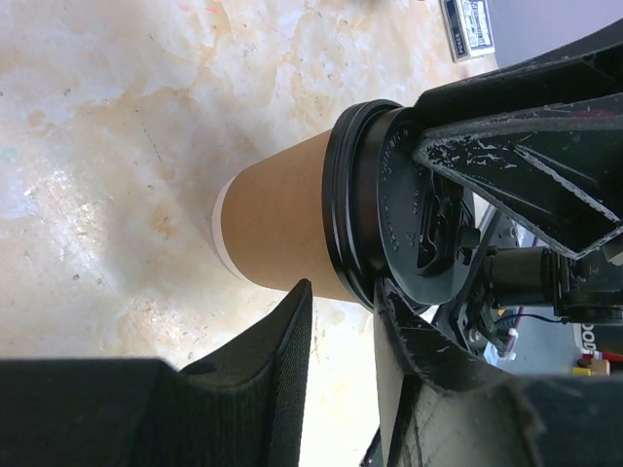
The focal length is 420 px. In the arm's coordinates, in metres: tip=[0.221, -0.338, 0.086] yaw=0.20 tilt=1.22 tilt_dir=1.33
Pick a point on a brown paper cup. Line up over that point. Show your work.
Brown paper cup: at (266, 223)
Going straight down, the gripper lands at: (340, 288)
Error right in the picture ≈ -0.006 m
Error up in the picture ≈ 0.027 m
Picture right, in the arm's axes = (cos(yaw), sin(yaw)) = (cos(0.20), sin(0.20)) = (0.980, 0.199)
Picture up, in the arm's axes = (-sin(yaw), cos(yaw)) = (-0.199, 0.980)
Move = error right × picture right + error up × picture up = -0.006 × (0.980, 0.199) + 0.027 × (-0.199, 0.980) = (-0.011, 0.025) m
New position = tip + move = (0.221, -0.338) + (-0.011, 0.025) = (0.210, -0.313) m
Distance to move = √((-0.011)² + 0.025²) = 0.027 m
Lined up before moving (within 0.02 m)? 0.027 ≥ 0.02, so no
